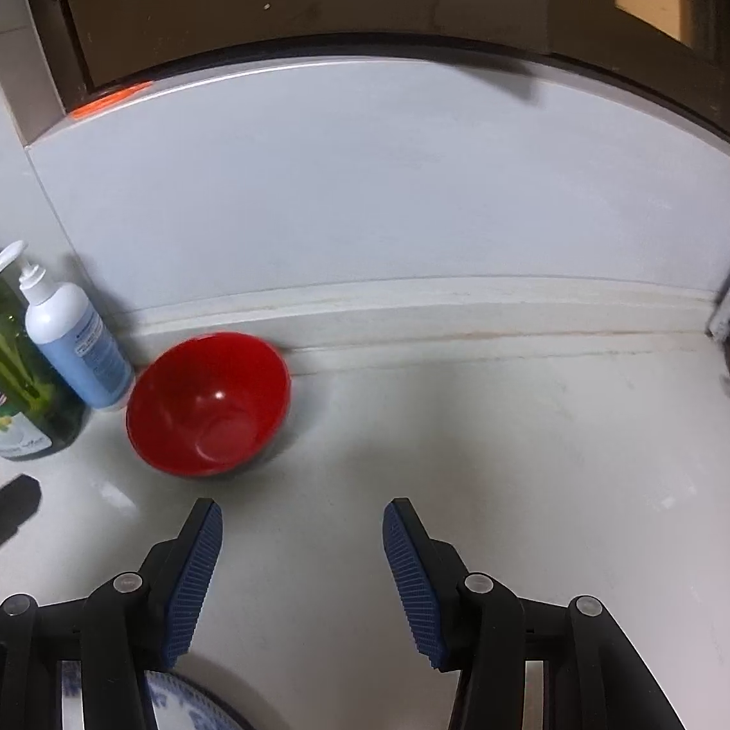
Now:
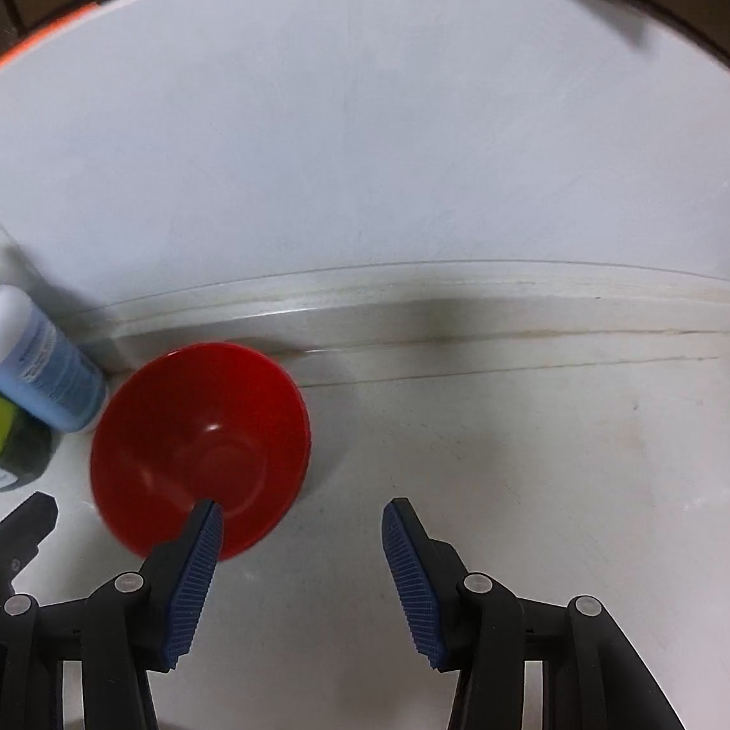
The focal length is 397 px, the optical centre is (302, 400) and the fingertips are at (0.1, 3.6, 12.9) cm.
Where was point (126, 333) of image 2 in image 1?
[153, 332]
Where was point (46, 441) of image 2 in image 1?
[79, 415]
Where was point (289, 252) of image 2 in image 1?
[281, 272]
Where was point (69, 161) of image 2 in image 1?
[129, 196]
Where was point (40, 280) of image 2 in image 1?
[91, 284]
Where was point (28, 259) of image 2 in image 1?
[84, 267]
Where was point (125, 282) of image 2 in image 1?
[154, 291]
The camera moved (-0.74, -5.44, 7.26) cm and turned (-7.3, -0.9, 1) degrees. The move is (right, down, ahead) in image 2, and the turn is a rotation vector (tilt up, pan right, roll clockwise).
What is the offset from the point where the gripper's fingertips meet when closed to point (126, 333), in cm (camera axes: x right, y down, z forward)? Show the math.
In image 1: (153, 332)
Lens distortion: large, but it mostly cancels out here
Corrected for the turn = (153, 332) rotated by (7.3, 0.9, -1) degrees = (154, 282)
Shift in y = 282 − 333 = -51 px
Pixels from centre = 282 − 400 = -118 px
Depth = (focal length × move down − pixels from centre × move ahead) / shift = (397 × (-5.44) − (-118) × 7.26) / (-51) = (-2159.68 − (-856.68)) / (-51) = -1303 / (-51) = 25.5 cm
Right of the camera ≈ -12.3 cm
Down from the camera ≈ -4.6 cm
Offset = (right, down, depth) − fingertips = (-12.3, -4.6, 25.5) − (0.1, 3.6, 12.9) = (-12.4, -8.2, 12.6) cm
If I closed now, would that point be between the fingertips? no
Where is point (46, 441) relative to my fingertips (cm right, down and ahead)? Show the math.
In image 1: (79, 415)
Lens distortion: large, but it mostly cancels out here
Corrected for the turn = (79, 415) rotated by (7.3, 0.9, -1) degrees = (86, 368)
Shift in y = 368 − 441 = -73 px
Pixels from centre = 368 − 400 = -32 px
Depth = (focal length × move down − pixels from centre × move ahead) / shift = (397 × (-5.44) − (-32) × 7.26) / (-73) = (-2159.68 − (-232.32)) / (-73) = -1927.36 / (-73) = 26.4 cm
Right of the camera ≈ -20.1 cm
Down from the camera ≈ 3.2 cm
Offset = (right, down, depth) − fingertips = (-20.1, 3.2, 26.4) − (0.1, 3.6, 12.9) = (-20.2, -0.4, 13.5) cm
If I closed now, would that point be between the fingertips? no
